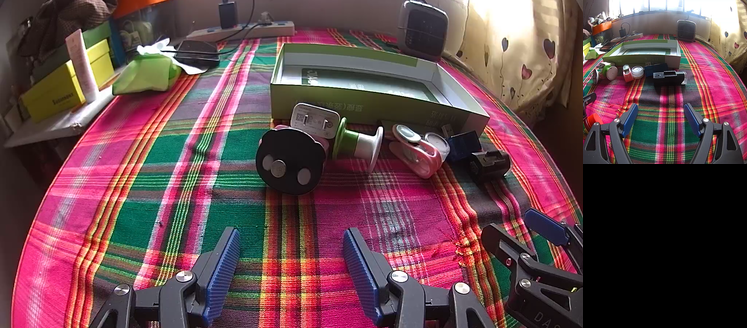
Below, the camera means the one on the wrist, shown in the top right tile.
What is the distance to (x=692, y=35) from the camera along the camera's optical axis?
14.66 inches

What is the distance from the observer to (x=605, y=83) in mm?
153

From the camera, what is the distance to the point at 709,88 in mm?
153

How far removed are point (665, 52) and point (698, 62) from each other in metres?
0.119

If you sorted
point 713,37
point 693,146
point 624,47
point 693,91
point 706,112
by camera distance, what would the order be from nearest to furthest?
point 693,146 → point 706,112 → point 693,91 → point 624,47 → point 713,37

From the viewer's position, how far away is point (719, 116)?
4.16 inches

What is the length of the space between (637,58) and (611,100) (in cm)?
11.8

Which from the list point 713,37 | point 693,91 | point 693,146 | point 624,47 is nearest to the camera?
point 693,146

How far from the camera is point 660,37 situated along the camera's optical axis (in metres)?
0.453

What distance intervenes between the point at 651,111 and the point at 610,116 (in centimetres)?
7.6

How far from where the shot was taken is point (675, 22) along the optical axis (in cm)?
48.5

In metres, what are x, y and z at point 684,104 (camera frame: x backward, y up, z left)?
(-0.125, -0.037, -0.034)

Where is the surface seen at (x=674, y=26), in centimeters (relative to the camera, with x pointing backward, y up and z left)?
(-50.8, 45.2, -8.1)

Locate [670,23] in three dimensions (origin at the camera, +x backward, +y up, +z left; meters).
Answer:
(-0.496, 0.469, -0.051)

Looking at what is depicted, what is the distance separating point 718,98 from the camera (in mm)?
136

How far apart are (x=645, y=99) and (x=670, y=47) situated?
0.242m

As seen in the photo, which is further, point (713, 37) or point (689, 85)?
point (713, 37)

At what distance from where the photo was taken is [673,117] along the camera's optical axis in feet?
0.360

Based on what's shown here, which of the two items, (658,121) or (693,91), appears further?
(693,91)

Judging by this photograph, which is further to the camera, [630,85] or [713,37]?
[713,37]

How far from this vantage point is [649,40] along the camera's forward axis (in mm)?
281

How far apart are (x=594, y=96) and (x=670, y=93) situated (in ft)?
0.546

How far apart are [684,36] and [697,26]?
267mm
